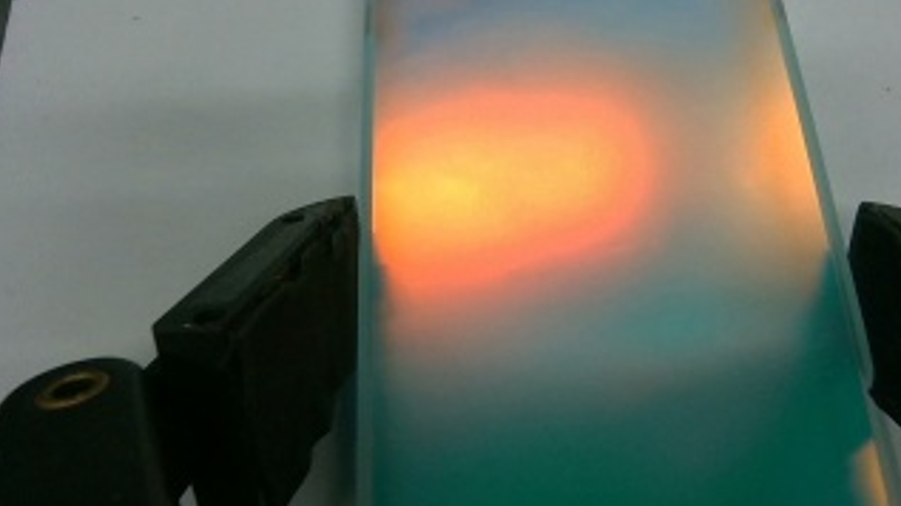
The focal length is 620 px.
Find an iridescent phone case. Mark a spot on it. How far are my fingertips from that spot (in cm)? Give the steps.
Where the fingertips would meet: at (598, 257), depth ≈ 11.4 cm
Iridescent phone case: at (615, 407), depth ≈ 8.1 cm
Ahead = object depth - fingertip depth = 8.1 - 11.4 = -3.3 cm
Right of the fingertips ≈ 0.0 cm
Down from the fingertips ≈ 1.8 cm
Total distance = sqrt(ahead^2 + right^2 + down^2) = sqrt((-3.3)^2 + 0.0^2 + 1.8^2) = 3.8 cm
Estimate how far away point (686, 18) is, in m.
0.101
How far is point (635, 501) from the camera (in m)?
0.077
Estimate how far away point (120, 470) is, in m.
0.046
